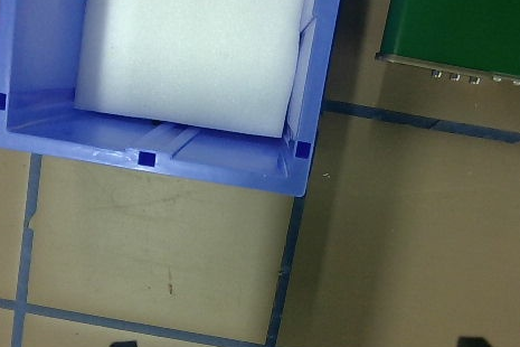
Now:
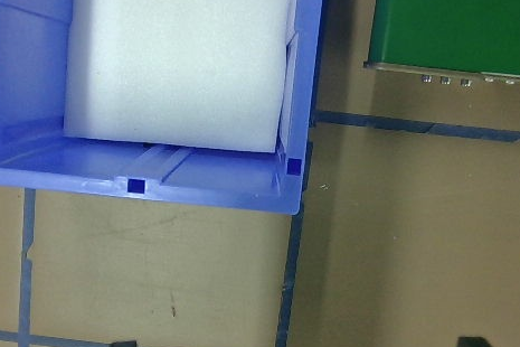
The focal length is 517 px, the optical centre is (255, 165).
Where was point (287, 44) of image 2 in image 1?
[302, 31]
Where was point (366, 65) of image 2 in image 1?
[378, 56]
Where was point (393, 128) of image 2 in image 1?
[398, 121]
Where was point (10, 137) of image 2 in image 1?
[24, 103]
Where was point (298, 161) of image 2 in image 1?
[307, 145]
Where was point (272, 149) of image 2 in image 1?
[279, 134]
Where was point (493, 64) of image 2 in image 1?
[502, 64]
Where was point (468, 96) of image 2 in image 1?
[475, 94]
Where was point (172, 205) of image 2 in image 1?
[176, 184]
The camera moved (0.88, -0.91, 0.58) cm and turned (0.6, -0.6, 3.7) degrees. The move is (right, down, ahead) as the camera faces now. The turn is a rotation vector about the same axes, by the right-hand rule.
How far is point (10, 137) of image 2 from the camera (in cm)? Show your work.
Match in image 1: (24, 103)
Lens distortion: small
Corrected for the turn = (24, 103) rotated by (-0.6, 0.6, -3.7) degrees = (27, 124)
Parallax in x = 27 - 10 = 17 px
Pixels from centre = 27 - 255 = -228 px
Depth = (focal length * move right - pixels from centre * move ahead) / parallax = (517 * 0.88 - (-228) * 0.58) / 17 = (454.96 - (-132.24)) / 17 = 587.2 / 17 = 34.5 cm
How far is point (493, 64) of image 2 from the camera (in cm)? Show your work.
Match in image 1: (502, 64)
Lens distortion: small
Corrected for the turn = (502, 64) rotated by (-0.6, 0.6, -3.7) degrees = (501, 53)
Parallax in y = 53 - 64 = -11 px
Pixels from centre = 53 - 165 = -112 px
Depth = (focal length * move down - pixels from centre * move ahead) / parallax = (517 * (-0.91) - (-112) * 0.58) / (-11) = (-470.47 - (-64.96)) / (-11) = -405.51 / (-11) = 36.9 cm
